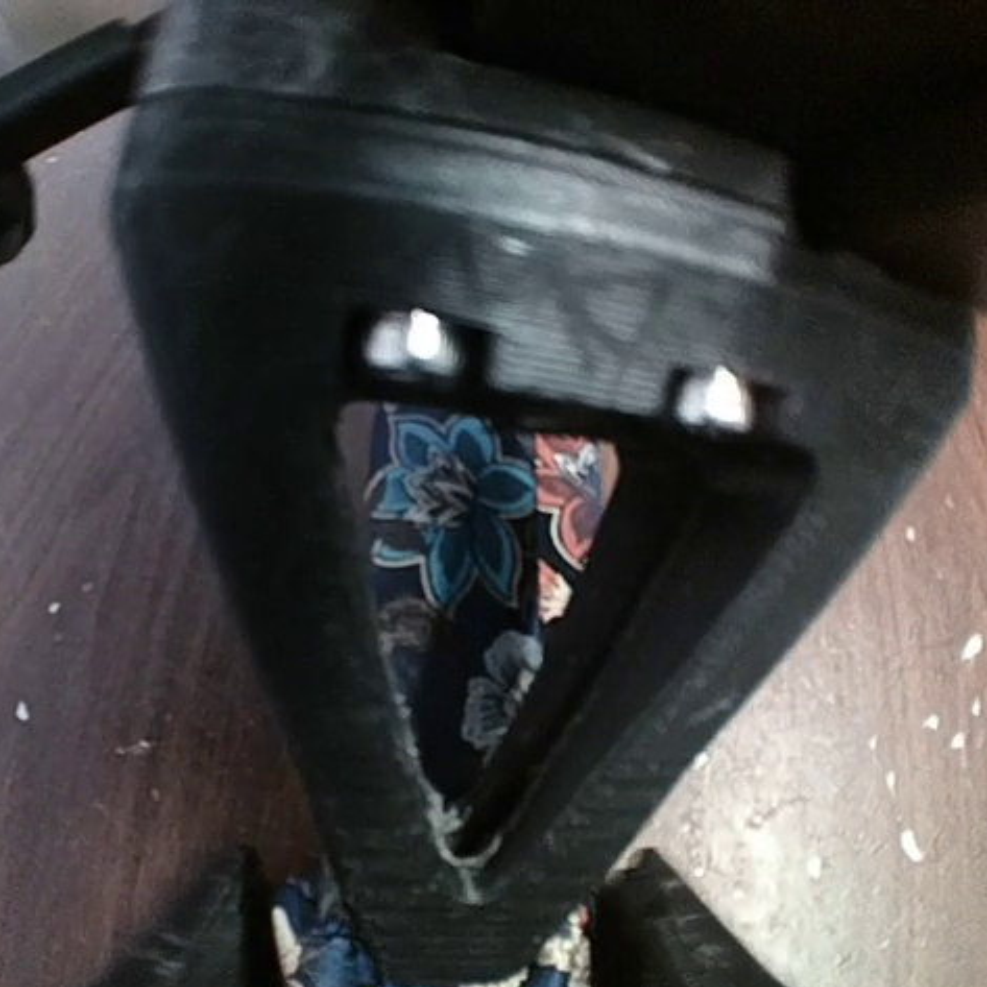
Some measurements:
fingertip-to-patterned fabric @ <487, 512> displacement (cm; count right and up and forward as positive) = (0.7, 4.1, 4.3)
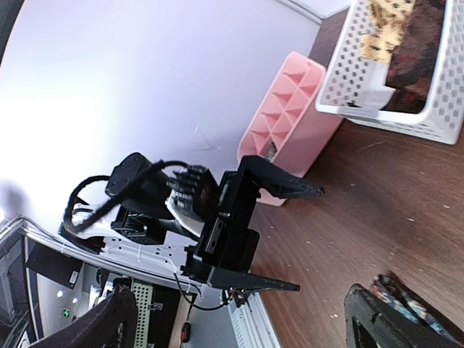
fingertip-to-patterned fabric @ <388, 290> displacement (cm; use signs: + is right and up and forward) = (16.9, -12.0, 8.3)
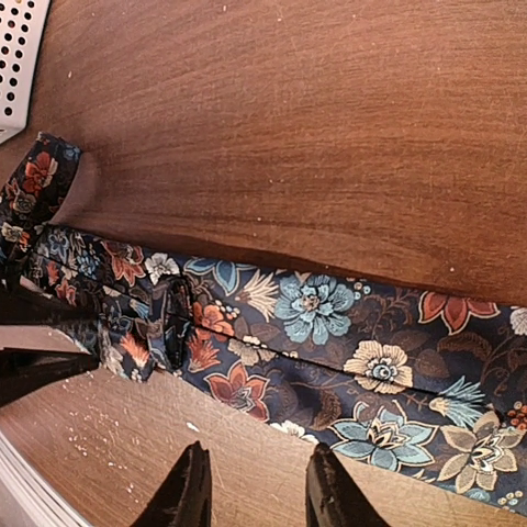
fingertip-to-patterned fabric @ <467, 395> displacement (cm; positive means right and up and forward) = (7.3, 0.1, 1.9)
